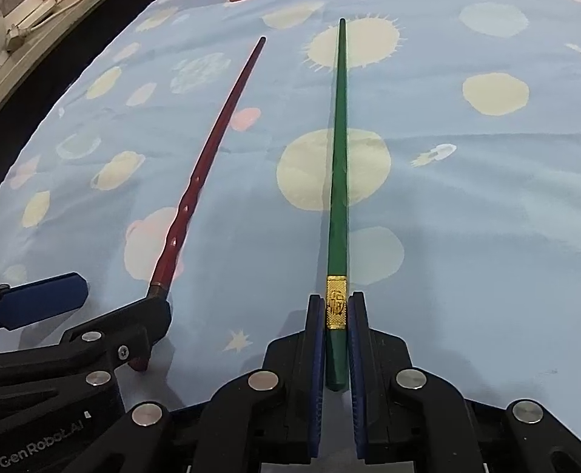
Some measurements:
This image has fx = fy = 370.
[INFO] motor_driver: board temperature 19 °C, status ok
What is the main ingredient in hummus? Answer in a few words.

Chickpeas

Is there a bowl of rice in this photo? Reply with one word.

No

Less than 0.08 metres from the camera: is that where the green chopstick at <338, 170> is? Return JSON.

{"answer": false}

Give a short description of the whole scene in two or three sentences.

Two slender sticks that look like chopsticks, one green and one dark red, are seen over a light blue surface with pale spots. The green one has a gold band near its thicker end. Black gripper parts fill the bottom of the view.

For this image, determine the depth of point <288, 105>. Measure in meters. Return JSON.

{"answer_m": 0.203}

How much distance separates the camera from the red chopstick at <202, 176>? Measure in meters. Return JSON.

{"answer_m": 0.193}

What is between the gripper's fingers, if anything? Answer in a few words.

A green stick, likely a chopstick

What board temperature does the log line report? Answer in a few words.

19 °C

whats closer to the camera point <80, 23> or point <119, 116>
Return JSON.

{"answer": "point <119, 116>"}

